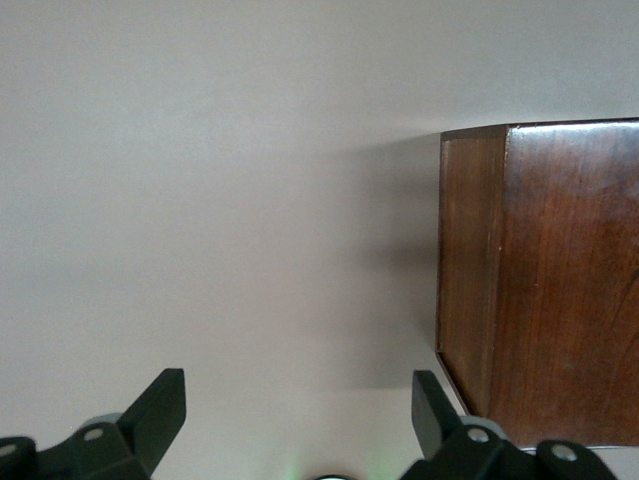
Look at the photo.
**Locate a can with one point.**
Not visible.

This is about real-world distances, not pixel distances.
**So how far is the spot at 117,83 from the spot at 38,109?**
123 mm.

